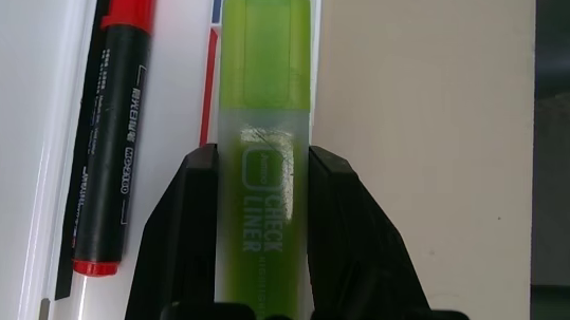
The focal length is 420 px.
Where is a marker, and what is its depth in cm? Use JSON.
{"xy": [129, 21], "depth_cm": 15.9}
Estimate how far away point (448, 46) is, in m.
0.149
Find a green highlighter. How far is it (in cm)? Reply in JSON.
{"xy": [263, 118], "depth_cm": 10.5}
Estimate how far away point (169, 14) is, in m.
0.168
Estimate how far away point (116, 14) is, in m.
0.160
